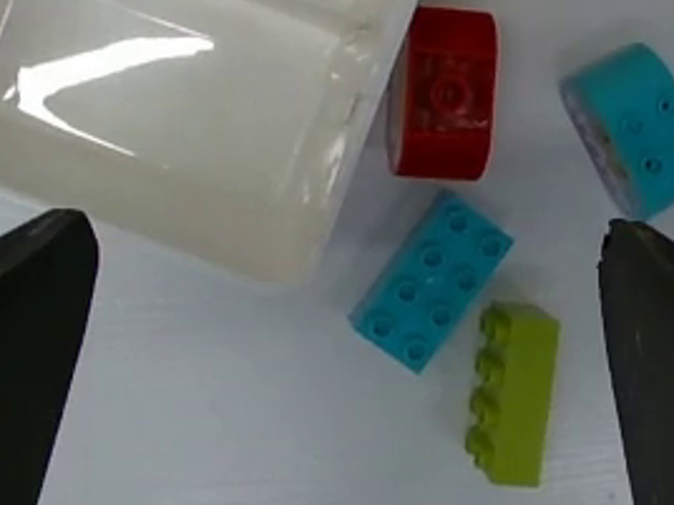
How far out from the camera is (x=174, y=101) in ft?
1.227

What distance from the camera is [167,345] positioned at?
1.278 ft

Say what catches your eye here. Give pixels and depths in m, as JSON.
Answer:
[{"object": "cyan brick", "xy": [431, 277], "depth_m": 0.376}, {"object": "rounded red brick", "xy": [446, 89], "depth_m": 0.348}]

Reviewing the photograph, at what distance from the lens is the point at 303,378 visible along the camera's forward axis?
397mm

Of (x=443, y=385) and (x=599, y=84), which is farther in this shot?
(x=443, y=385)

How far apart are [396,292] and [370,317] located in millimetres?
13

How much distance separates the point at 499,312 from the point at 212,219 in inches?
4.55

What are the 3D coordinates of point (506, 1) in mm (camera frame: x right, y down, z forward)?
(67, -100, 382)

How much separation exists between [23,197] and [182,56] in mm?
109

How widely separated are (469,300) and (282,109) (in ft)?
0.334

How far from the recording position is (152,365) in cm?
39.0

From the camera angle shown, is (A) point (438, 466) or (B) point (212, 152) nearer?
(B) point (212, 152)

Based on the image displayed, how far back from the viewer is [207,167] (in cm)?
38.0

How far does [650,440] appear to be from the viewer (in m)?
0.121

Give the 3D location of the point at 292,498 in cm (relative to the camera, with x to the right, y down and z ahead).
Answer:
(-1.7, 9.6, 40.4)

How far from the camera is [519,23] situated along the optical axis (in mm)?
384

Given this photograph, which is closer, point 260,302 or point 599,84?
point 599,84

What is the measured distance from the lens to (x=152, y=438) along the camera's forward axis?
15.54 inches
